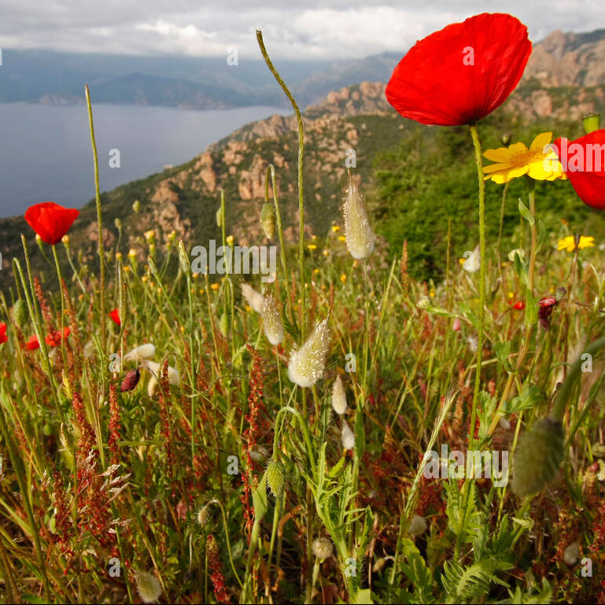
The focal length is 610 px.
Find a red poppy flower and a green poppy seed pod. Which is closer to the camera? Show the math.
Red poppy flower: pixel (461, 71), depth ≈ 24.3 cm
Green poppy seed pod: pixel (537, 456), depth ≈ 16.1 cm
Comparison: 16.1 < 24.3
Closer to the camera: green poppy seed pod
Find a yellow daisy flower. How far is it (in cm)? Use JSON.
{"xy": [524, 162], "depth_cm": 31.1}
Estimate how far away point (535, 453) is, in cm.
16.1
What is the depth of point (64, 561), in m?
0.285
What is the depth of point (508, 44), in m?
0.248
